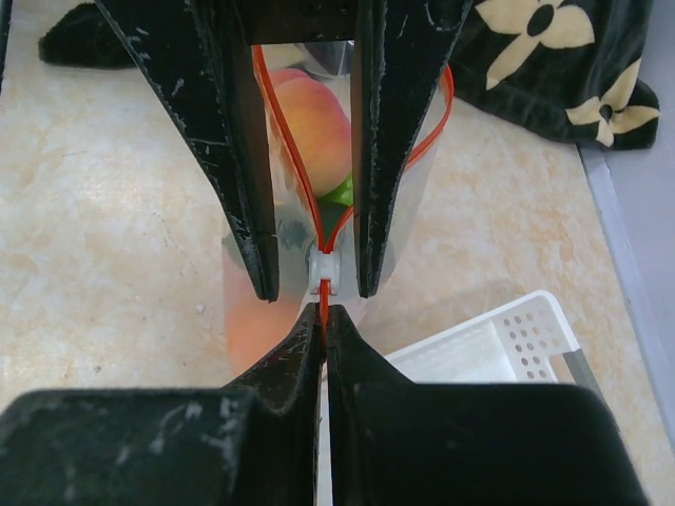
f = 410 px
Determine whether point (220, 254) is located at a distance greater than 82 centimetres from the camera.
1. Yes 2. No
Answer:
2. No
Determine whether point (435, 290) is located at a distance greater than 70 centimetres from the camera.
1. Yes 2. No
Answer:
2. No
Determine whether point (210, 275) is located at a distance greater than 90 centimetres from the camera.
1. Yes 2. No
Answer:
2. No
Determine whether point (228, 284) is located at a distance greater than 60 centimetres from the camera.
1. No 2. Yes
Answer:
1. No
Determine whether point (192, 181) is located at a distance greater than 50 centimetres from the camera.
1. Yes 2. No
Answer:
2. No
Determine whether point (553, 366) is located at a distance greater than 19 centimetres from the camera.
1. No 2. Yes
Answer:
2. Yes
